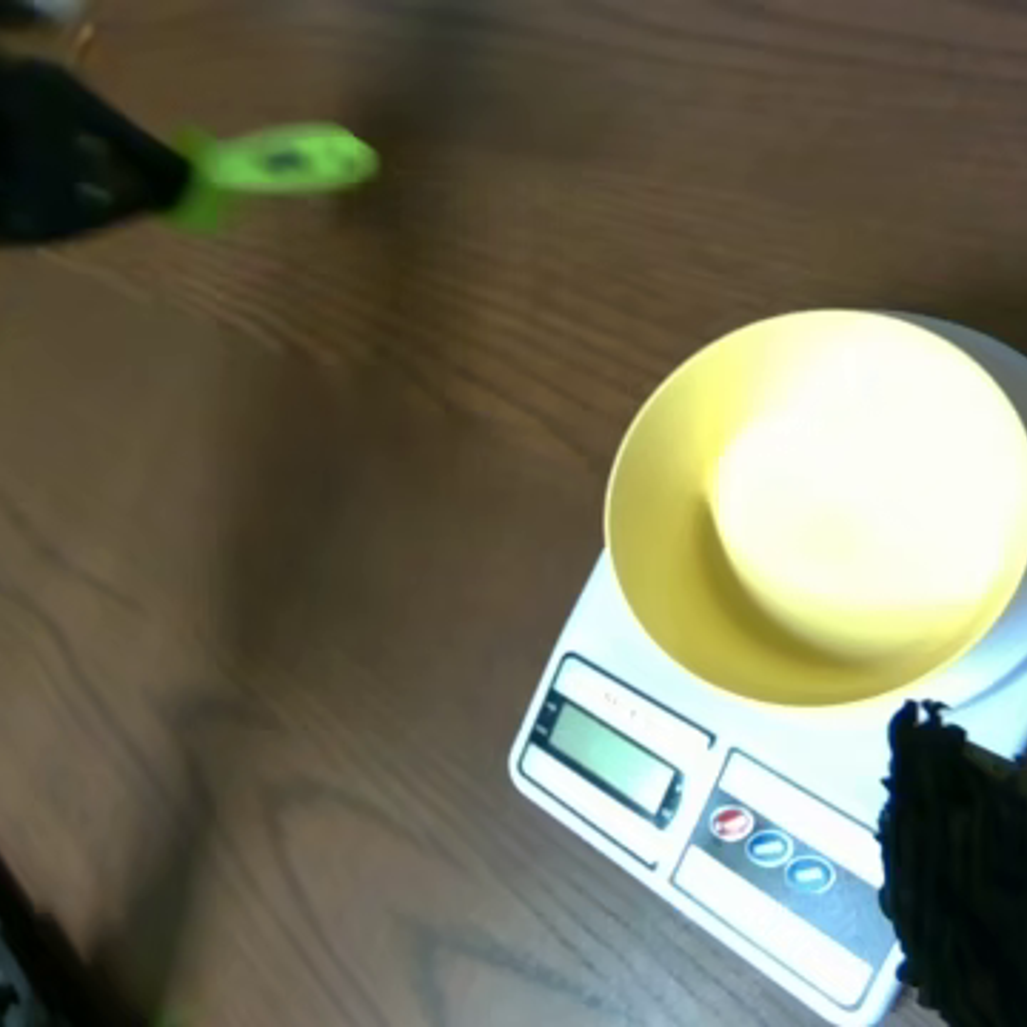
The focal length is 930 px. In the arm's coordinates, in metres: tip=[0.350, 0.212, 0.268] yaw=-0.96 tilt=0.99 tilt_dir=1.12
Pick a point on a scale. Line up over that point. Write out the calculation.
Scale: pixel (720, 788)
Where the gripper would land: (899, 879)
Gap right in the picture ≈ -0.048 m
Gap up in the picture ≈ 0.030 m
Picture right, in the arm's axes = (cos(yaw), sin(yaw)) = (cos(-0.96), sin(-0.96)) = (0.574, -0.819)
Picture up, in the arm's axes = (-sin(yaw), cos(yaw)) = (0.819, 0.574)
Move = gap right × picture right + gap up × picture up = -0.048 × (0.574, -0.819) + 0.030 × (0.819, 0.574) = (-0.003, 0.057) m
Goal = tip + move = (0.350, 0.212) + (-0.003, 0.057) = (0.347, 0.269) m
Length of the move = √((-0.003)² + 0.057²) = 0.057 m
Lined up already (within 0.02 m)? 0.057 ≥ 0.02, so no
